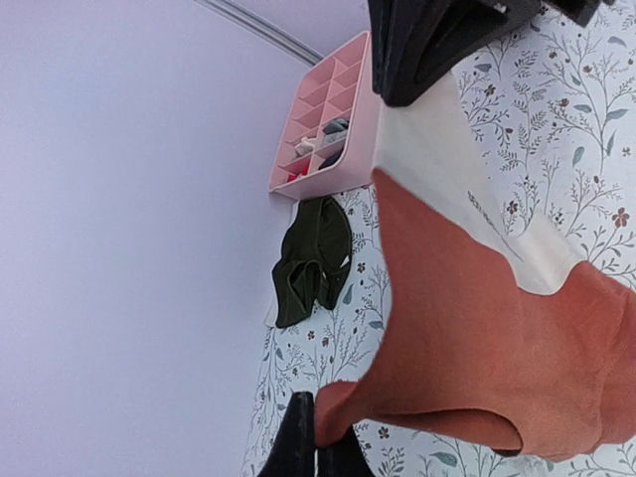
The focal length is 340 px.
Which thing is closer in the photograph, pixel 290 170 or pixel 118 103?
pixel 118 103

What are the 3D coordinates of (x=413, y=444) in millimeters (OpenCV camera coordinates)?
(110, 236, 318)

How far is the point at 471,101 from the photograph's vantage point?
1.354 ft

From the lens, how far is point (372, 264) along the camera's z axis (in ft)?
1.568

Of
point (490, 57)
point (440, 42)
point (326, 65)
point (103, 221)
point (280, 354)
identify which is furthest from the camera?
point (326, 65)

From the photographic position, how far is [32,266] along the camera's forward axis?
16.16 inches

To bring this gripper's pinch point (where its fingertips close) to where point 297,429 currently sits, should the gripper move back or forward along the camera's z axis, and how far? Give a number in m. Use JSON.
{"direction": "back", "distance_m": 0.023}

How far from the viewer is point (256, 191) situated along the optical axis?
2.206 ft

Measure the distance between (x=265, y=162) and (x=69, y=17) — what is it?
0.541 meters

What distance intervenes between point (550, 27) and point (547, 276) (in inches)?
13.44

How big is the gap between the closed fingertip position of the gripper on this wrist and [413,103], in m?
0.130

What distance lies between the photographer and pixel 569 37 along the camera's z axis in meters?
0.296

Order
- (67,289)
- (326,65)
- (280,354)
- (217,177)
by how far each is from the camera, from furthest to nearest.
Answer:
(326,65)
(217,177)
(280,354)
(67,289)

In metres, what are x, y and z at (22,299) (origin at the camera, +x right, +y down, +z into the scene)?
(-0.466, 0.105, 0.393)

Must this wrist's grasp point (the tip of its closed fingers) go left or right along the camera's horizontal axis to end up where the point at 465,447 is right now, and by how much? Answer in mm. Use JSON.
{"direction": "right", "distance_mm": 151}

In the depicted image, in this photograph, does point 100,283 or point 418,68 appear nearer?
point 418,68

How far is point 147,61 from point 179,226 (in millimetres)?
345

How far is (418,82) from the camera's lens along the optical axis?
0.126 m

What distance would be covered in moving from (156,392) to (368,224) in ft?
1.499

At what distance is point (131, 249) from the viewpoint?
0.516 meters

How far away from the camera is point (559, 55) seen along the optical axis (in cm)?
30.7

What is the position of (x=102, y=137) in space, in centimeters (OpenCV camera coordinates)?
(-37.6, -17.0, 50.4)

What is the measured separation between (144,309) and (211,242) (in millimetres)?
172

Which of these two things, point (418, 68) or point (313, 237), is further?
point (313, 237)

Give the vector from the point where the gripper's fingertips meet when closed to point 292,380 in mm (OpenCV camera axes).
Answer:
(-38, 192, 436)

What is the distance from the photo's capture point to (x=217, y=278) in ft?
1.966

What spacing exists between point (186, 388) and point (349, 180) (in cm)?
45.6
